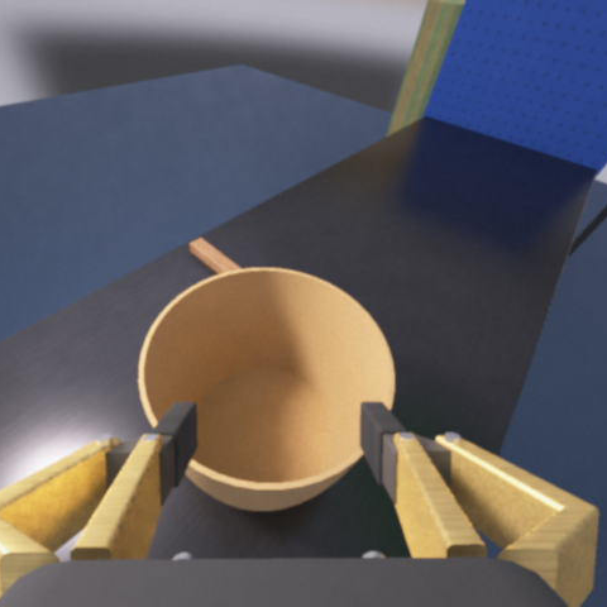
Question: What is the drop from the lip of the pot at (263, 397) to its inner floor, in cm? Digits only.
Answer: 16.4

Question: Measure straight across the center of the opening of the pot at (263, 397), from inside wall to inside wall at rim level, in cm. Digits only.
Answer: 20.5

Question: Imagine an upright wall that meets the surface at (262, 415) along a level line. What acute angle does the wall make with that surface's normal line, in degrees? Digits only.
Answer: 0

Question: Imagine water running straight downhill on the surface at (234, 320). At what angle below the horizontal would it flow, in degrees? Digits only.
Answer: 85

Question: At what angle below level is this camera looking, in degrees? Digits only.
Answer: 47

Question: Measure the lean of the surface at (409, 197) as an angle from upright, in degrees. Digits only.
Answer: 90

